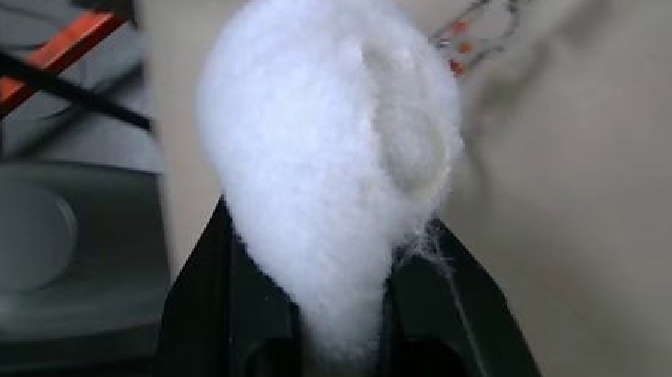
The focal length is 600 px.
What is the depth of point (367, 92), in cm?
6.6
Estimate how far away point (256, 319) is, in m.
0.061
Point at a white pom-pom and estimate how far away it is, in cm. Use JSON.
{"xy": [328, 105], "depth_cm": 6.5}
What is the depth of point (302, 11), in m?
0.073
